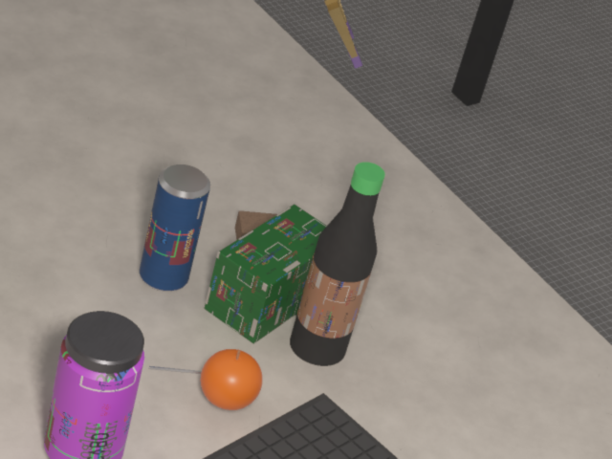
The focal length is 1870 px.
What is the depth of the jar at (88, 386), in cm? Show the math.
Physical size ≈ 7.4 cm
Endpoints: (54, 380), (136, 395)
Apparent size = √((136 − 54)² + (395 − 380)²) = 83 px
Distance = focal length × physical size / apparent size = 1870 × 7.4 / 83 = 166.7 cm
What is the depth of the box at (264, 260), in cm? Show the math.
Physical size ≈ 13.7 cm
Endpoints: (240, 333), (281, 212)
Apparent size = √((281 − 240)² + (333 − 212)²) = 128 px
Distance = focal length × physical size / apparent size = 1870 × 13.7 / 128 = 200.1 cm
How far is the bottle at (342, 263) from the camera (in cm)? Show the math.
Physical size ≈ 5.8 cm
Endpoints: (314, 255), (370, 271)
Apparent size = √((370 − 314)² + (271 − 255)²) = 58 px
Distance = focal length × physical size / apparent size = 1870 × 5.8 / 58 = 187.0 cm
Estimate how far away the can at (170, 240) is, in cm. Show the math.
Physical size ≈ 13.9 cm
Endpoints: (159, 290), (188, 165)
Apparent size = √((188 − 159)² + (290 − 165)²) = 128 px
Distance = focal length × physical size / apparent size = 1870 × 13.9 / 128 = 203.1 cm
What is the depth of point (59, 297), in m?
1.91
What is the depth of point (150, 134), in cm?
215.4
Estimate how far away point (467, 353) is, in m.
1.98
